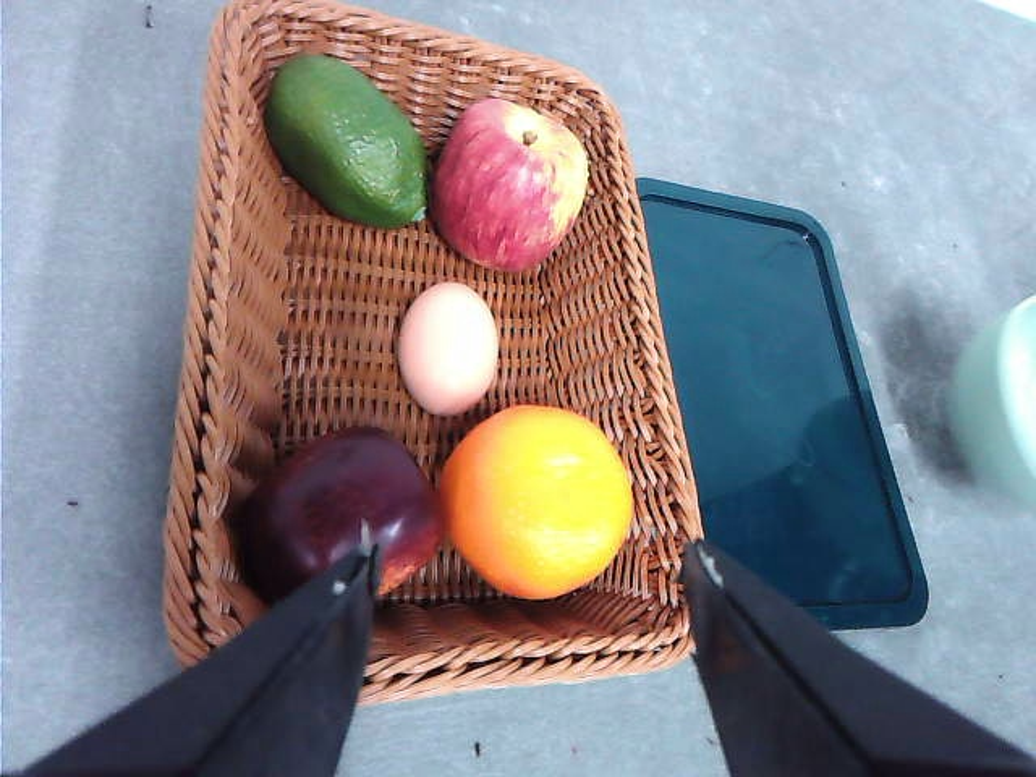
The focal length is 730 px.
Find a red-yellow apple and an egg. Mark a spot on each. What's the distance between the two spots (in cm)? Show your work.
Red-yellow apple: at (510, 182), depth ≈ 32.0 cm
Egg: at (449, 347), depth ≈ 30.8 cm
Difference across the image ≈ 7.7 cm
Depth difference = 32.0 − 30.8 = 1.2 cm
Total distance = √(difference across the image² + depth difference²) = √(7.7² + 1.2²) = 7.8 cm
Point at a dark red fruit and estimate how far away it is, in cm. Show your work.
Location: (337, 507)
Opposite edges: (253, 588), (416, 466)
Size in the image = √((416 − 253)² + (588 − 466)²) = 204 px
True size ≈ 6.7 cm
Depth = focal length × true size / size in the image = 730 × 6.7 / 204 = 24.0 cm
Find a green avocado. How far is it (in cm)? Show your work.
Location: (343, 141)
Opposite edges: (308, 189), (390, 100)
Size in the image = √((390 − 308)² + (189 − 100)²) = 121 px
True size ≈ 5.5 cm
Depth = focal length × true size / size in the image = 730 × 5.5 / 121 = 33.2 cm
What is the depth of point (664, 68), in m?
0.52
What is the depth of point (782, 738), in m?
0.09
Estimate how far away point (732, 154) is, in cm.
51.6
